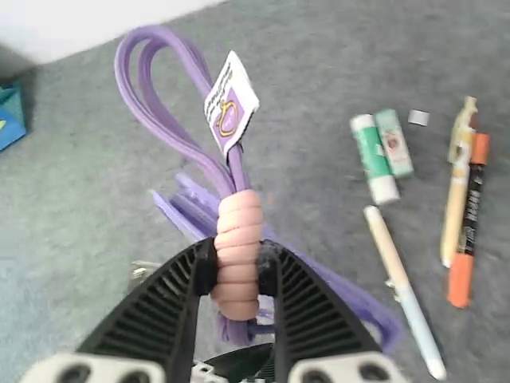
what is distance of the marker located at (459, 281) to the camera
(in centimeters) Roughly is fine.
Its depth is about 28 cm.
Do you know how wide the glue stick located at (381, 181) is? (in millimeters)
About 19 mm.
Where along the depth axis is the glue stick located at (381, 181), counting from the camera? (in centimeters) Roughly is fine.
I'd estimate 30 cm.
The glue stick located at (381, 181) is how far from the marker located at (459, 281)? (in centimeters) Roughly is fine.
Roughly 9 cm in a straight line.
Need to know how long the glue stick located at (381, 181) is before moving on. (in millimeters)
77 mm.
